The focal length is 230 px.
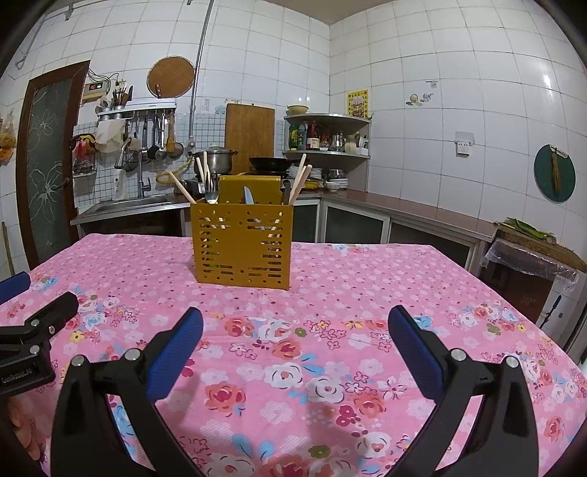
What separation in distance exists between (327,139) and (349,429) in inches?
77.82

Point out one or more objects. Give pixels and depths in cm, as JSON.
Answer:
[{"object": "knife", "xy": [248, 195], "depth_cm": 35.8}, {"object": "pink floral tablecloth", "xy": [349, 289], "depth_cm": 34.9}, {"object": "yellow perforated utensil caddy", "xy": [242, 247], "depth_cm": 32.5}, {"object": "fork", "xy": [211, 191], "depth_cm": 36.7}]

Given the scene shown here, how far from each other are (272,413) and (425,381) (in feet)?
0.462

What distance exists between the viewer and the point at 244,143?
1.643m

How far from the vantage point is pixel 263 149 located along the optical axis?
5.724 feet

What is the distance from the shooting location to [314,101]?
1.906 m

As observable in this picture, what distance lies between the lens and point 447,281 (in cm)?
37.5

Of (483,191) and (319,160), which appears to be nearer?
(483,191)

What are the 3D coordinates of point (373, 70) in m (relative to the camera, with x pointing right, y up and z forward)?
(0.697, 1.507, 1.485)

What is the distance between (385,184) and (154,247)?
5.588 feet

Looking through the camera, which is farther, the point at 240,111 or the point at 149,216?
the point at 240,111

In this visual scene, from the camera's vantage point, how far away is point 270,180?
36.9 centimetres

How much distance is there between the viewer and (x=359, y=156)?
1.714 m

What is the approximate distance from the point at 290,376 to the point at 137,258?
1.302 ft

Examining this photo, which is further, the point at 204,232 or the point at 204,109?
the point at 204,109

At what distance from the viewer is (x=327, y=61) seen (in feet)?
5.981

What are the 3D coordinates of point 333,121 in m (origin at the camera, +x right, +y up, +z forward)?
(0.330, 1.013, 1.706)

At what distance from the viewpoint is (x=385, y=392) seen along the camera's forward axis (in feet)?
0.538
